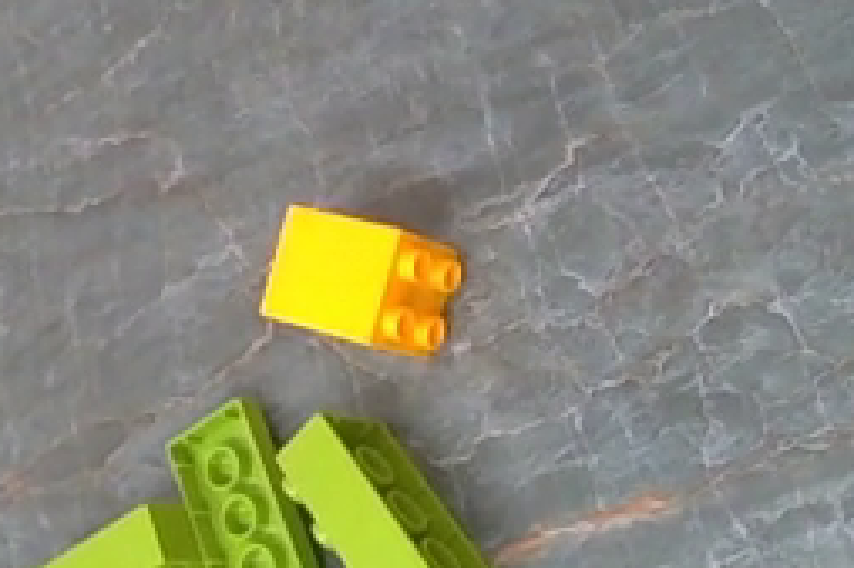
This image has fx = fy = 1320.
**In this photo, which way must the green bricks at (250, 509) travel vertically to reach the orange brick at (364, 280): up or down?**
up

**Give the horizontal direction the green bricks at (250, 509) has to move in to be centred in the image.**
right

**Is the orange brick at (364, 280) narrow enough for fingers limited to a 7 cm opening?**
yep

